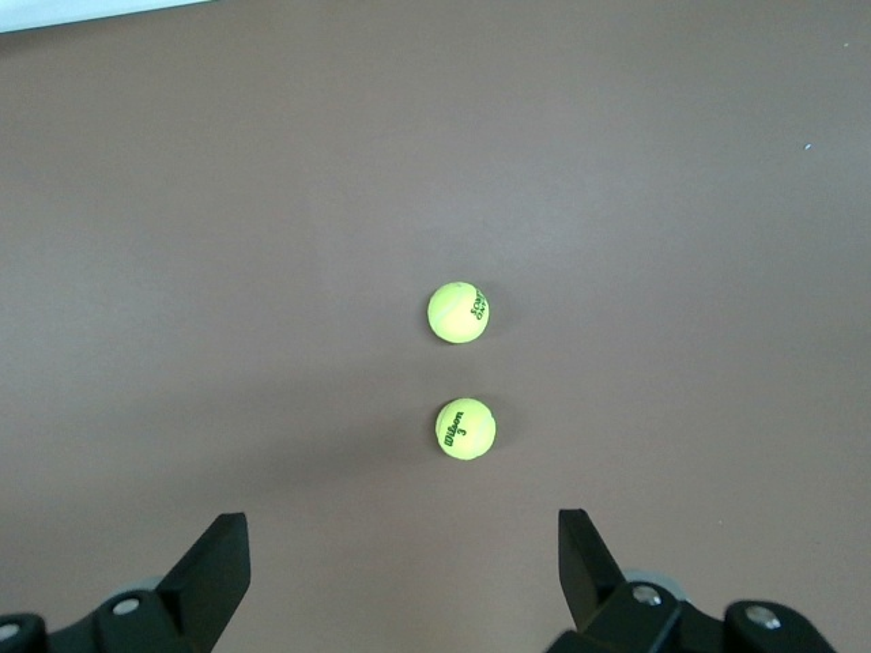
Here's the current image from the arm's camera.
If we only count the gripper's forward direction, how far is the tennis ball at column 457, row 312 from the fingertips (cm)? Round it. Still 40 centimeters.
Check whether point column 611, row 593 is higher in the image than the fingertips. No.
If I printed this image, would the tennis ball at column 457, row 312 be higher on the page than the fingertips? Yes.
